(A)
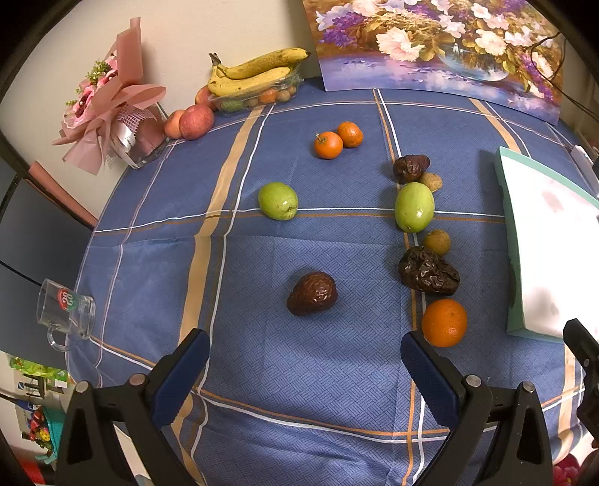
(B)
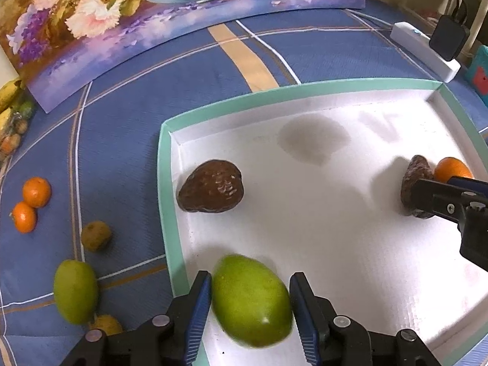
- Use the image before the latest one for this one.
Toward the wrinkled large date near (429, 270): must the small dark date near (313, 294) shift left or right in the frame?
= right
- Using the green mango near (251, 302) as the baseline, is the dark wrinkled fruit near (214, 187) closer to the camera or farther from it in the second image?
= farther
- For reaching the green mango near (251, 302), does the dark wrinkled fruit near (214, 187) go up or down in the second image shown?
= down
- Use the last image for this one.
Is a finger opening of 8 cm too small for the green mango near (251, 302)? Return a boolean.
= False
